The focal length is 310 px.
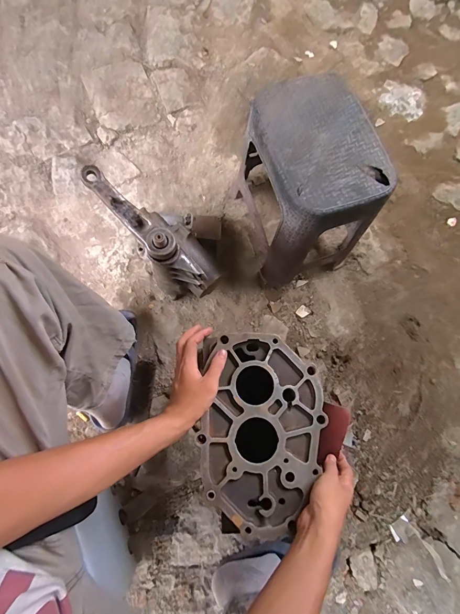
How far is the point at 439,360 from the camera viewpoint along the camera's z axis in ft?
2.43

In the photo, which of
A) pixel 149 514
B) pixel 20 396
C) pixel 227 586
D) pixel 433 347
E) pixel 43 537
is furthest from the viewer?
pixel 433 347

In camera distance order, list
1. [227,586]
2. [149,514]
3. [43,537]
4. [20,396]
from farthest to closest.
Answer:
[149,514]
[227,586]
[43,537]
[20,396]

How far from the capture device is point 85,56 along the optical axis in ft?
2.95

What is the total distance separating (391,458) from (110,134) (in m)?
1.07

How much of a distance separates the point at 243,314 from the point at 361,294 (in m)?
0.30

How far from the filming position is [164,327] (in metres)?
0.72

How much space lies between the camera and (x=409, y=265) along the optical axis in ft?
2.62

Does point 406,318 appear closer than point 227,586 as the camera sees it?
No

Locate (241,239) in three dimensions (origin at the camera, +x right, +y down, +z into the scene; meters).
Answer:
(0.030, -0.173, 0.802)

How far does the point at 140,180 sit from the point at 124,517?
0.78 meters

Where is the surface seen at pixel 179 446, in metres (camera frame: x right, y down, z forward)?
(-0.104, 0.289, 0.647)

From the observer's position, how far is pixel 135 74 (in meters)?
0.90

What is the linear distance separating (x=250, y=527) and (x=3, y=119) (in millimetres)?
1101

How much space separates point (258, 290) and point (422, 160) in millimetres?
595

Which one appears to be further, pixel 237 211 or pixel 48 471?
pixel 237 211

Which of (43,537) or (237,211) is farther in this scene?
(237,211)

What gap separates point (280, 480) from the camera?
440mm

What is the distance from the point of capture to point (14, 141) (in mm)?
812

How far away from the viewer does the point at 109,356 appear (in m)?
0.52

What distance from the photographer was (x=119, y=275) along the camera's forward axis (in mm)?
765

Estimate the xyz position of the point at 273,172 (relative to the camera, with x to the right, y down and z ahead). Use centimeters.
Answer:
(7.8, -23.7, 55.2)

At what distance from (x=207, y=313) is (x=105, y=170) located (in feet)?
1.58
